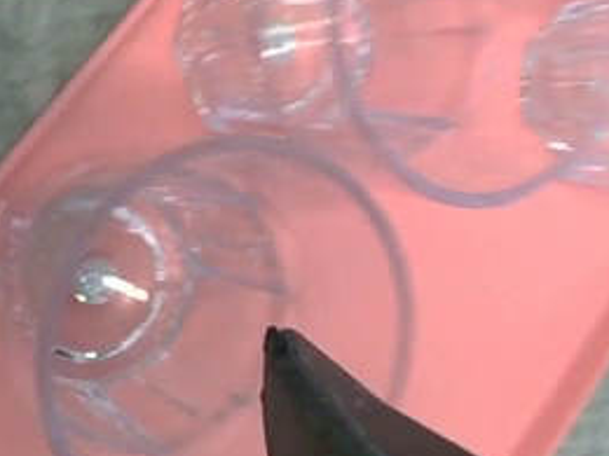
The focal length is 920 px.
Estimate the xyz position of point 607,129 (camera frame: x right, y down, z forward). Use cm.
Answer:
(11.0, -3.6, 36.3)

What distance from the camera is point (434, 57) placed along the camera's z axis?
315 mm

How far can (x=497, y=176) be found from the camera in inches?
13.22

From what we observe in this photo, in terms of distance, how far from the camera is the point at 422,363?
12.83 inches

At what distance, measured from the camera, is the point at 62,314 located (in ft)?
0.825

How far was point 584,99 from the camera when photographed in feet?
1.162

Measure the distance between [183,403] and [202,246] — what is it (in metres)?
0.048

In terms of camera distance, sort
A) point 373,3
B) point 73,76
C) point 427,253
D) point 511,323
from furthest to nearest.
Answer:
1. point 511,323
2. point 427,253
3. point 373,3
4. point 73,76

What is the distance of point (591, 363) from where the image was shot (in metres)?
0.360

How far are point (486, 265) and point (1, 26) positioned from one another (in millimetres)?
187

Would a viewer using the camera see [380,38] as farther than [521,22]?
No

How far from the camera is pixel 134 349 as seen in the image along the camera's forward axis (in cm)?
26.6

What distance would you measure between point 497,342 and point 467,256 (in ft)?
0.117

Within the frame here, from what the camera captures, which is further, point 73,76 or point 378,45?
point 378,45

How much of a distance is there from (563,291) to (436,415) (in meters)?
0.070

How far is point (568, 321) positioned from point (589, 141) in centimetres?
6.7

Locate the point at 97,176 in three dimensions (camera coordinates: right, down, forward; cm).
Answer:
(-5.8, -1.5, 25.3)

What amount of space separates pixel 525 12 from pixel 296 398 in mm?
248

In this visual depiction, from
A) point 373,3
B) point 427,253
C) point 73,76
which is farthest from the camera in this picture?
point 427,253

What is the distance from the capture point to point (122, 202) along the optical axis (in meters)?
0.258

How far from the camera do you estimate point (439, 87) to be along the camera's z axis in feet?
1.042

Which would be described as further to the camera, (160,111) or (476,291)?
(476,291)

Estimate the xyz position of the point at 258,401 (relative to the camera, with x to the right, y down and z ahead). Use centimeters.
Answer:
(-1.5, 5.5, 29.1)
